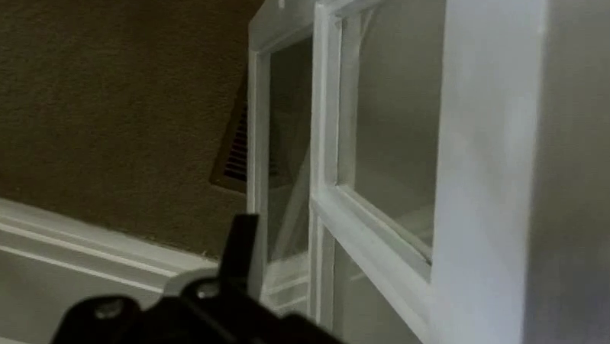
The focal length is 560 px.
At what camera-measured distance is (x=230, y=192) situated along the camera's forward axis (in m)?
1.10

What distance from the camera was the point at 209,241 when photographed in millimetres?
1106

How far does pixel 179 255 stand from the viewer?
3.546 feet

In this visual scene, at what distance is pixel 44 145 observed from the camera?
102.0 cm

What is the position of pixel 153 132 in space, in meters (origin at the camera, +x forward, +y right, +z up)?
(1.052, -0.284, 0.074)

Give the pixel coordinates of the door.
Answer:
[494, 147]

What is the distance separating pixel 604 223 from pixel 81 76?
3.353ft

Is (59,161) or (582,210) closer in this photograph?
(582,210)

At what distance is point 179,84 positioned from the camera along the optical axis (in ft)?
3.43

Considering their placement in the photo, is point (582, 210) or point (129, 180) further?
point (129, 180)

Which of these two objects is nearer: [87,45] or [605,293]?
[605,293]

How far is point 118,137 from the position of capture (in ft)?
3.42

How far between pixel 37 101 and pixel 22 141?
3.03 inches

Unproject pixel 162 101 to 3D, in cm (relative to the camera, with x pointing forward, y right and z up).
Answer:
(104.5, -26.7, 13.2)

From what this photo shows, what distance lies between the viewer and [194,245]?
1102 millimetres

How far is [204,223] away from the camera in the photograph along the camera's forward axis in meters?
1.10

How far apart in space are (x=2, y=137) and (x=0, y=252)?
0.21 meters

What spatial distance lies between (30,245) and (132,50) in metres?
0.38
